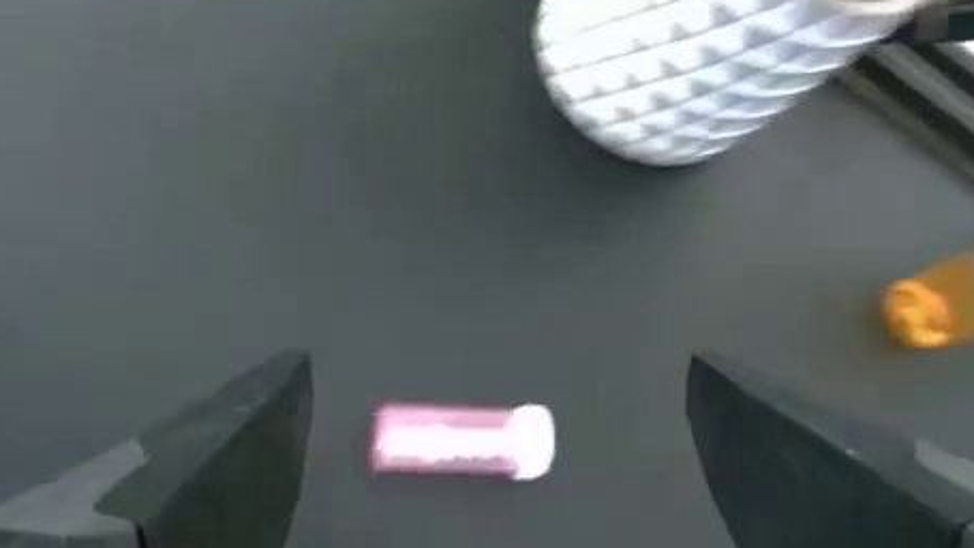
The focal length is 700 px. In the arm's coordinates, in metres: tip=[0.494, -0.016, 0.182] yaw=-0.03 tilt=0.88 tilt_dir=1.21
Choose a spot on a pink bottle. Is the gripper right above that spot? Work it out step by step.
Pink bottle: at (431, 437)
Going straight down, the gripper lands at: (303, 507)
Gap right in the image ≈ 0.043 m
Gap up in the image ≈ 0.025 m
Image right, in the arm's axes = (cos(yaw), sin(yaw)) = (cos(-0.03), sin(-0.03)) = (1.000, -0.030)
Image up, in the arm's axes = (-sin(yaw), cos(yaw)) = (0.030, 1.000)
Move = gap right · image right + gap up · image up = 0.043 · (1.000, -0.030) + 0.025 · (0.030, 1.000) = (0.044, 0.024) m
New position = tip + move = (0.494, -0.016) + (0.044, 0.024) = (0.538, 0.008) m
Length of the move = √(0.044² + 0.024²) = 0.050 m
Lined up (within 0.02 m)? 0.050 ≥ 0.02, so no
